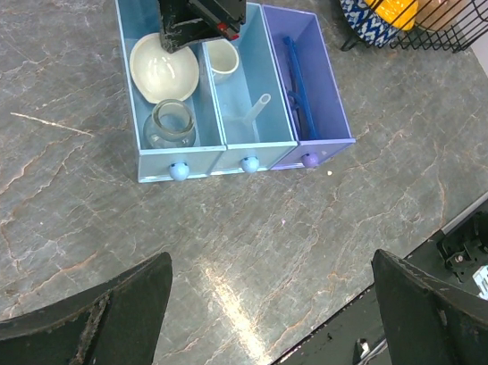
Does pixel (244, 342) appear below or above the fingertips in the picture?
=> Below
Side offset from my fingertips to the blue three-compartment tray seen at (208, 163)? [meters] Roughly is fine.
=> Left: 0.06 meters
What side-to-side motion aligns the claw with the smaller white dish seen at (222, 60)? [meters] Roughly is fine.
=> Left: 0.06 meters
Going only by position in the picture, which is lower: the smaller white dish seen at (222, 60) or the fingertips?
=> The fingertips
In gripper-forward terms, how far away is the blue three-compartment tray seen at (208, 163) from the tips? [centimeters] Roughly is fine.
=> About 18 centimeters
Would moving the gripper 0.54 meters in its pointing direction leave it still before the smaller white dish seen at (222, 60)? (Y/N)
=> N
